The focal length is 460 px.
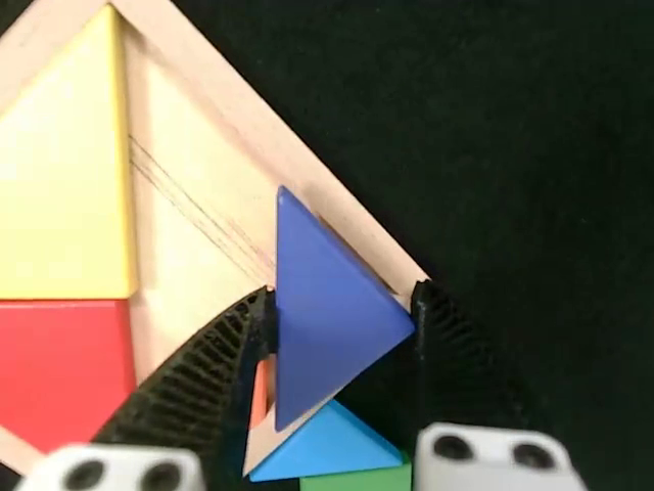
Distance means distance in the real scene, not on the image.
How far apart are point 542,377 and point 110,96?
0.153m

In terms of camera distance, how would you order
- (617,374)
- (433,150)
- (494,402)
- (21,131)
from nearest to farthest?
(494,402)
(21,131)
(433,150)
(617,374)

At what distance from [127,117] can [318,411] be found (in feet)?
0.321

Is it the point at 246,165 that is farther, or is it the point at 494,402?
the point at 246,165

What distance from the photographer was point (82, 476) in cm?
7.2

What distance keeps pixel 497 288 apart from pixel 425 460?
0.270 feet

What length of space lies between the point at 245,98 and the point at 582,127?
96 millimetres

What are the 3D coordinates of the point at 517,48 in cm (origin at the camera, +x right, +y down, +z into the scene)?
(5.3, -5.1, 12.6)

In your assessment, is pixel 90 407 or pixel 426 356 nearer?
pixel 426 356

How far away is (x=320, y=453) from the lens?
14.4cm

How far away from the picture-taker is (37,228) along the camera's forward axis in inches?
4.55

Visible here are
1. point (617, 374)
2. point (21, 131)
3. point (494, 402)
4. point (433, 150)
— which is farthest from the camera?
point (617, 374)

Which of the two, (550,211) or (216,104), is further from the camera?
(550,211)

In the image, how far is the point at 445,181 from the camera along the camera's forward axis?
0.133 metres

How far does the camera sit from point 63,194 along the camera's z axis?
0.115 meters

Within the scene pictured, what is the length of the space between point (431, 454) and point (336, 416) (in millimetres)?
70

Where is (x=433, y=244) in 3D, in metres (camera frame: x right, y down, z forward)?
(0.033, 0.002, 0.137)

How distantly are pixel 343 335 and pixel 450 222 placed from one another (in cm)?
4.6

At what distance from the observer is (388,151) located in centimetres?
12.9

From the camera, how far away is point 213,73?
0.372ft

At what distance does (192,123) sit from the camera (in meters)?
0.119

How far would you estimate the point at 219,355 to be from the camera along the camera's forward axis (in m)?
0.101

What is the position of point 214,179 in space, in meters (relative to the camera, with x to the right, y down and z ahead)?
(-0.028, -0.016, 0.123)
